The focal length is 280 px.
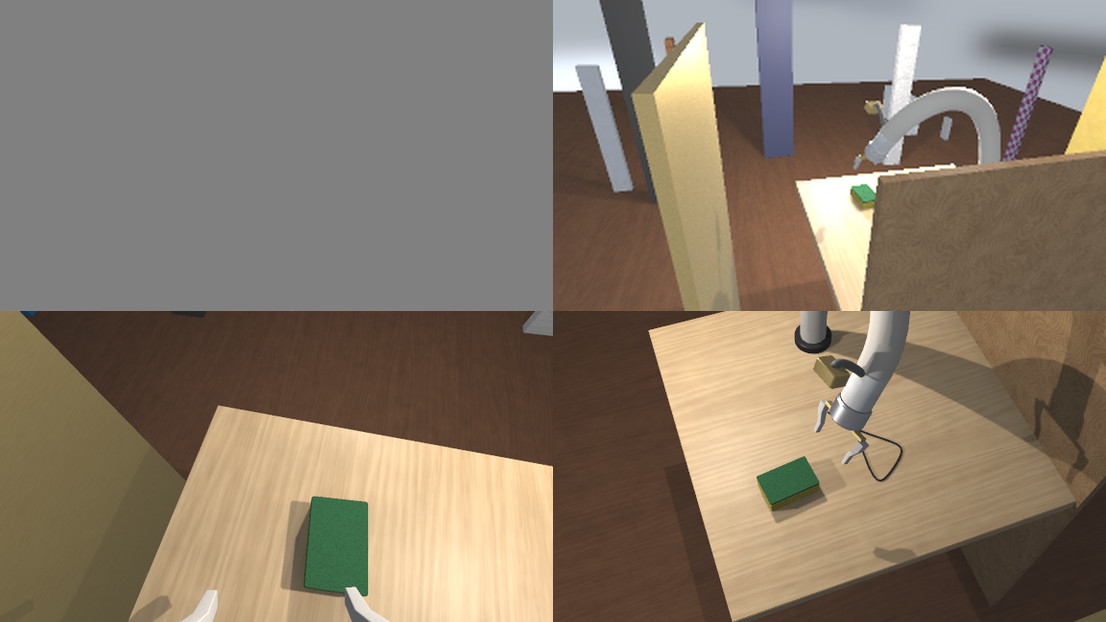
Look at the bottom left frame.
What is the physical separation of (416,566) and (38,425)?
61.8cm

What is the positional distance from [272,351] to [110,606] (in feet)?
4.346

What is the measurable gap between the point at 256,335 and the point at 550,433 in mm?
1476

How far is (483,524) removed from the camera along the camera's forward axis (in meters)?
0.364

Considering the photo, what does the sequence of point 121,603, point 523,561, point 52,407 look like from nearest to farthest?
point 523,561 < point 52,407 < point 121,603

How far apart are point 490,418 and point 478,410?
0.060m

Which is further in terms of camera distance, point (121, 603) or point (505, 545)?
point (121, 603)

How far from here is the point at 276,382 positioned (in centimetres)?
141.0

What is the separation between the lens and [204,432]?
1.309 metres

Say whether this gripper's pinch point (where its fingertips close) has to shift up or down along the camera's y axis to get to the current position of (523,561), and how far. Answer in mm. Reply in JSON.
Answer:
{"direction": "down", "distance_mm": 39}

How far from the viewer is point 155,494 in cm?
84.3

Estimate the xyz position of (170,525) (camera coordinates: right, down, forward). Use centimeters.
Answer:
(-15.0, 8.4, 38.9)

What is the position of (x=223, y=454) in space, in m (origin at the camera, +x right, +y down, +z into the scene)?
(-0.083, -0.018, 0.432)

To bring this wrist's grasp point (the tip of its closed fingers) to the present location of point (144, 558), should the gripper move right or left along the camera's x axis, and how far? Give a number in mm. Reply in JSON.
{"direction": "left", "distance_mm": 412}

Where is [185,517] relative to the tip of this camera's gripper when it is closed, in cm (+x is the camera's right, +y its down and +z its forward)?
(-13.3, -0.7, 22.4)

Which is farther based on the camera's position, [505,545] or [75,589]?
[75,589]

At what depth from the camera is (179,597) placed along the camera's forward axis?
0.350 meters

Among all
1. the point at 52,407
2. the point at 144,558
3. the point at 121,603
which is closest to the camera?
the point at 52,407

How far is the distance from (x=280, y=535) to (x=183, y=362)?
140.5 centimetres

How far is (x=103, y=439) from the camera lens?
600 mm

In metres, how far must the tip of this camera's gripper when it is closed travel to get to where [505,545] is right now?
0.345

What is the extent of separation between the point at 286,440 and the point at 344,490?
0.389ft

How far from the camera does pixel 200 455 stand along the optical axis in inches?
17.07

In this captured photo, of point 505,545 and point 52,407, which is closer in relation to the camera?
point 505,545

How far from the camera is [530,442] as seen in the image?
1186 mm

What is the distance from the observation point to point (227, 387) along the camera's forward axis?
55.61 inches

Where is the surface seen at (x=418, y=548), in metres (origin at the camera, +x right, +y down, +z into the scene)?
(0.184, 0.106, 0.357)
